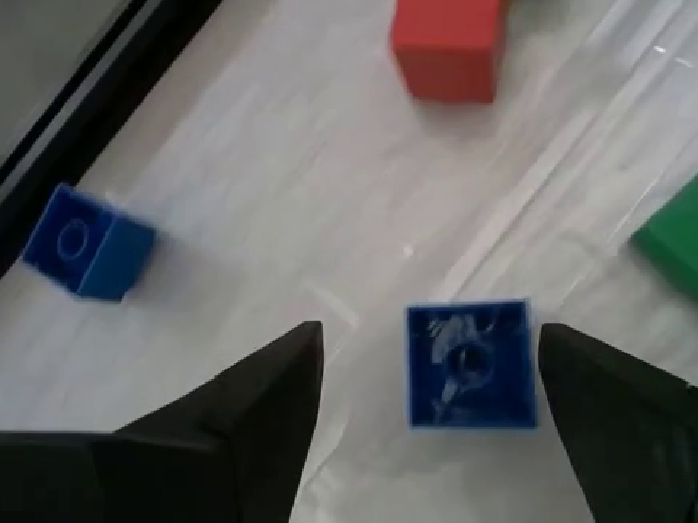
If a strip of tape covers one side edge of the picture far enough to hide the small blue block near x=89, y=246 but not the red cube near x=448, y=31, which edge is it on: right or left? left
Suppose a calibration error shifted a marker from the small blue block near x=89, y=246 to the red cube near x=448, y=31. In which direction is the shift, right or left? right
